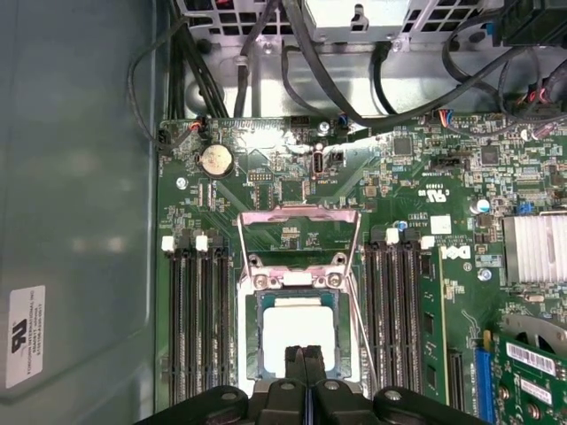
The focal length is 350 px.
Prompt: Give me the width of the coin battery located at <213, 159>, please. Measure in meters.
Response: About 0.023 meters, judging by the image.

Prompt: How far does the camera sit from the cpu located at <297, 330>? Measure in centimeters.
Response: 21.4 centimeters.

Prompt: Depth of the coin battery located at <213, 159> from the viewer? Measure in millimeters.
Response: I'd estimate 228 millimeters.

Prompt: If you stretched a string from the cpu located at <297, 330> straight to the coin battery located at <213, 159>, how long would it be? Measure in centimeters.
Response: Approximately 12.0 centimeters.

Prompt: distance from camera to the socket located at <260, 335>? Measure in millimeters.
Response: The camera is 220 millimeters from the socket located at <260, 335>.

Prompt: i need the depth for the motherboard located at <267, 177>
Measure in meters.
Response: It's about 0.233 meters away.

